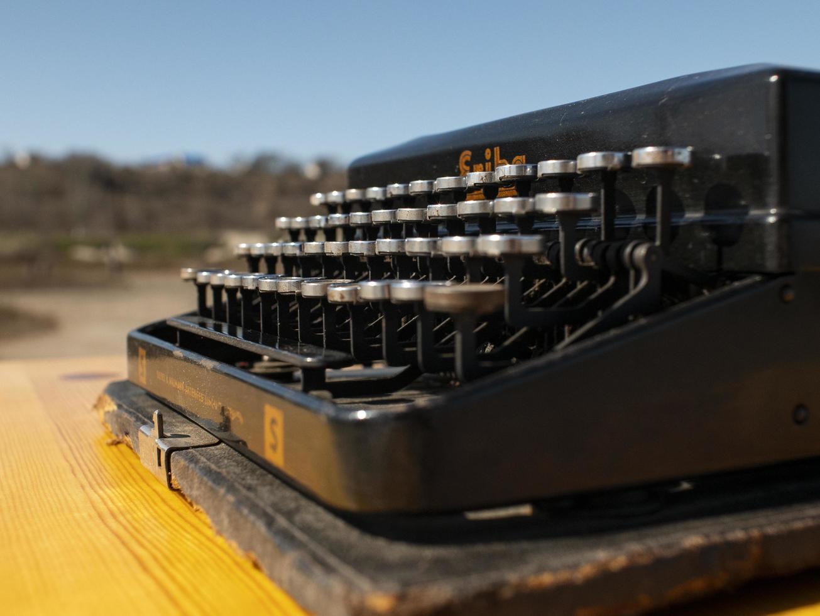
required jaw opening for the key with silver rim at pixel (664, 183): 1.4 cm
gripper opening for the metal latch: 1.9 cm
the key with silver rim at pixel (664, 183) camera depth: 33.0 cm
the round metal key at pixel (465, 298) len: 1.7 cm
closer to viewer the gold lettering on typewriter at pixel (488, 166) vs the round metal key at pixel (465, 298): the round metal key
